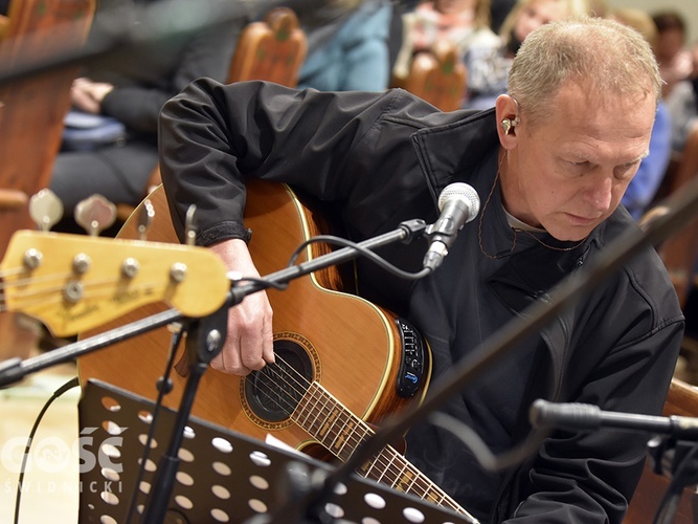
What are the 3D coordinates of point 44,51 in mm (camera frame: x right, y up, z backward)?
(-334, 230, -2123)

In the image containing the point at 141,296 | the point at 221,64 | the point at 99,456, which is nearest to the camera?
the point at 141,296

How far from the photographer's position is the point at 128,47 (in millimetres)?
1967

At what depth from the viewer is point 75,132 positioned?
7.70m

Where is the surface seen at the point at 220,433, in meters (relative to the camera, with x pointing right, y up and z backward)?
(-0.20, -0.27, -3.04)

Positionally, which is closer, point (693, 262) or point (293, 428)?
point (293, 428)

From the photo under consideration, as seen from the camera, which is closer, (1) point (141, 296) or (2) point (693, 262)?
(1) point (141, 296)

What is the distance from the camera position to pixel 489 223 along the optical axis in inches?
168

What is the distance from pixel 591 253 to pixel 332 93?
772mm

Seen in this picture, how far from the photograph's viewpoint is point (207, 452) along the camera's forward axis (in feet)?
10.3

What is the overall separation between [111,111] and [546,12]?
2.86m

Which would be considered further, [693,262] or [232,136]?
[693,262]

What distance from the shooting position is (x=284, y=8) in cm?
214

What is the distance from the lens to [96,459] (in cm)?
344

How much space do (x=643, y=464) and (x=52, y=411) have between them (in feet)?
11.3

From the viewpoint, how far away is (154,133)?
25.3ft

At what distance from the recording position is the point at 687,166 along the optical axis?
388 inches

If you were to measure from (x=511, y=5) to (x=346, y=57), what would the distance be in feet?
11.7

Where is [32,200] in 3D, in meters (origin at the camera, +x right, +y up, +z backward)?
(-0.44, 0.09, -2.70)

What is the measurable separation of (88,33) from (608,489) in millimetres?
2024

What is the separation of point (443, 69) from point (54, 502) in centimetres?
349

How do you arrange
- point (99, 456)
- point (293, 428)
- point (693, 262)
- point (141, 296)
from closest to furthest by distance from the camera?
point (141, 296) < point (99, 456) < point (293, 428) < point (693, 262)

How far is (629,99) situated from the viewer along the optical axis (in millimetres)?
3674
